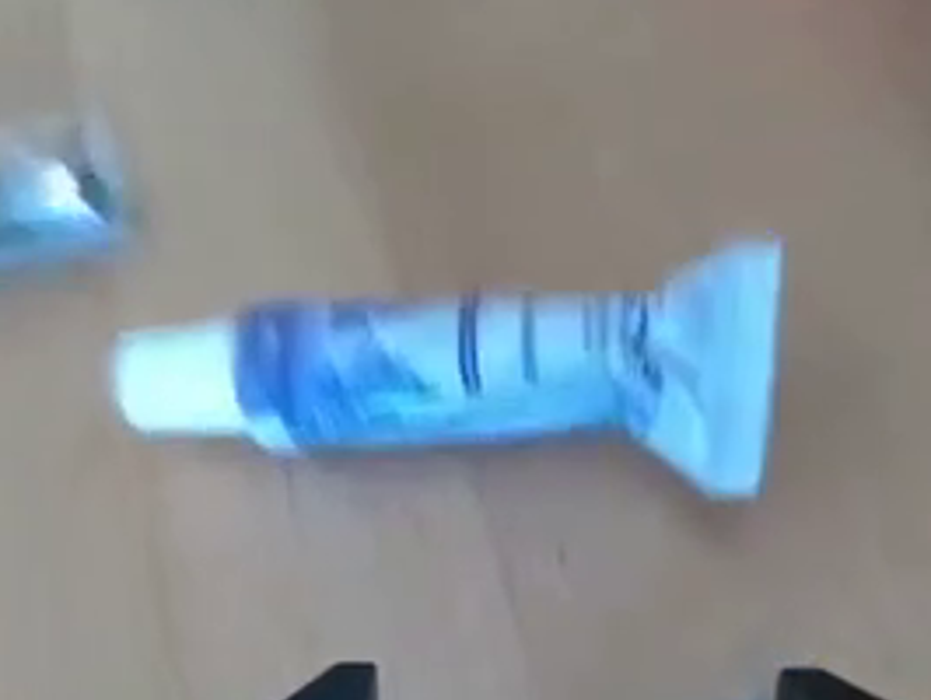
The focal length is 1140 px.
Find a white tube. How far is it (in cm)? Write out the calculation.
Pixel: (474, 369)
Edge pixels: (110, 371), (775, 371)
Size in the image = 775 - 110 = 665 px
True size ≈ 9.9 cm
Distance from the camera = focal length * true size / size in the image = 1140 * 9.9 / 665 = 17.0 cm
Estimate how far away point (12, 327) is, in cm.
19.6
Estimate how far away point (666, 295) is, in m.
0.161
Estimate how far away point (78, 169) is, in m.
0.202
